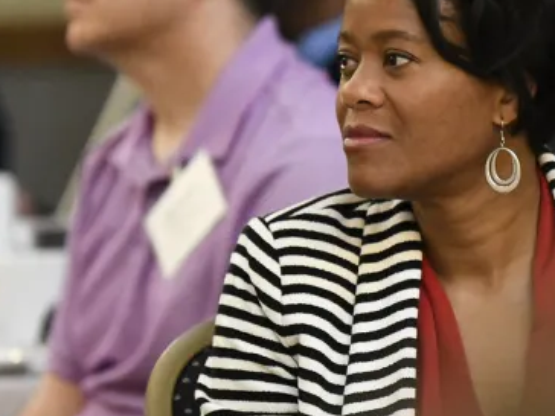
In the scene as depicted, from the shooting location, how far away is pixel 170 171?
287 inches

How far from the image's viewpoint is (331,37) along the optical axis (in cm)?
865

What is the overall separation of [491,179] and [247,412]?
0.42 meters

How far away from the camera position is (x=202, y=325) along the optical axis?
570 centimetres

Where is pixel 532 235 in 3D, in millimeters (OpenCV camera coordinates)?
(302, 32, 5225)

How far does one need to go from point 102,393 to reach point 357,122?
207 centimetres

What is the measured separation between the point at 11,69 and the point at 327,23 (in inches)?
317

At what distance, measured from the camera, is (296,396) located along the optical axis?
509 cm

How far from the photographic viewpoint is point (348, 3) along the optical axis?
5.29 m

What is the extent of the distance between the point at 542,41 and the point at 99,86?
11.9m

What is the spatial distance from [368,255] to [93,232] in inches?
95.2

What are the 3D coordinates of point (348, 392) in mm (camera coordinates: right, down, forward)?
(79, 206, 4934)

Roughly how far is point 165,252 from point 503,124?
5.86 ft

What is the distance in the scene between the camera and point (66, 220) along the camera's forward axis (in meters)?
11.7

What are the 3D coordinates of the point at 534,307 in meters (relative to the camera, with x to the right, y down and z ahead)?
(0.30, 0.11, 5.08)

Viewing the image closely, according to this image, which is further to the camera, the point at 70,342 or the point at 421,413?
the point at 70,342

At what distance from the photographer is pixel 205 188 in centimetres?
700

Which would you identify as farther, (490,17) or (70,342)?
(70,342)

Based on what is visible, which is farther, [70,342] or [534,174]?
[70,342]

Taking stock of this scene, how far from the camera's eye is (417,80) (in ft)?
17.0

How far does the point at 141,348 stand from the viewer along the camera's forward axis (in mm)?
7024
